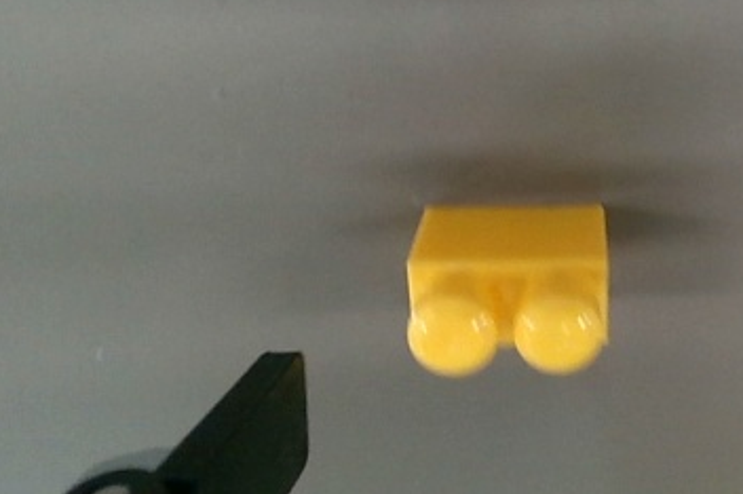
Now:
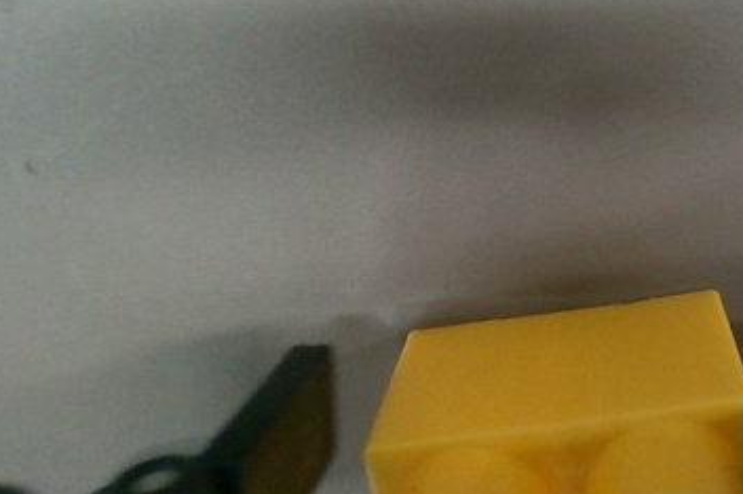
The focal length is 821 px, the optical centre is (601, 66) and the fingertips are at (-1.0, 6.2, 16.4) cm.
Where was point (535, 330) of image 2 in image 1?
[497, 216]
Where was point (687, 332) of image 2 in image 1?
[580, 224]
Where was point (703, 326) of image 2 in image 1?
[590, 221]
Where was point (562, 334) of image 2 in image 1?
[512, 220]
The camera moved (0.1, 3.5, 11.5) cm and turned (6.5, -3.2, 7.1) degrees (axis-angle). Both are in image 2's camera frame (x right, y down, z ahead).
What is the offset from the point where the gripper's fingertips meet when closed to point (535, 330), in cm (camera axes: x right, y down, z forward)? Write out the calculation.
In image 1: (497, 216)
Lens distortion: small
Without the rotation = (497, 216) rotated by (-6.5, 3.2, -7.1) degrees = (567, 323)
Shift in x = 567 - 535 = 32 px
Pixels from centre = 567 - 601 = -34 px
Depth = (focal length * move right - pixels from centre * move ahead) / shift = (821 * 0.1 - (-34) * 11.5) / 32 = (82.1 - (-391)) / 32 = 473.1 / 32 = 14.8 cm
Right of the camera = (x - centre x) * depth / focal length = (535 - 601) * 14.8 / 821 = -1.2 cm
Down from the camera = (y - centre y) * depth / focal length = (330 - 66) * 14.8 / 821 = 4.8 cm
Offset = (right, down, depth) - fingertips = (-1.2, 4.8, 14.8) - (-1.0, 6.2, 16.4) = (-0.2, -1.4, -1.6) cm
Between the fingers? maybe
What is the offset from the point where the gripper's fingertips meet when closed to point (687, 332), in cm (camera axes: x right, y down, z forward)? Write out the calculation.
In image 1: (580, 224)
Lens distortion: small
Without the rotation = (580, 224) rotated by (-6.5, 3.2, -7.1) degrees = (652, 322)
Shift in x = 652 - 687 = -35 px
Pixels from centre = 652 - 601 = 51 px
Depth = (focal length * move right - pixels from centre * move ahead) / shift = (821 * 0.1 - 51 * 11.5) / (-35) = (82.1 - 586.5) / (-35) = -504.4 / (-35) = 14.4 cm
Right of the camera = (x - centre x) * depth / focal length = (687 - 601) * 14.4 / 821 = 1.5 cm
Down from the camera = (y - centre y) * depth / focal length = (332 - 66) * 14.4 / 821 = 4.7 cm
Offset = (right, down, depth) - fingertips = (1.5, 4.7, 14.4) - (-1.0, 6.2, 16.4) = (2.5, -1.5, -2.0) cm
Between the fingers? maybe
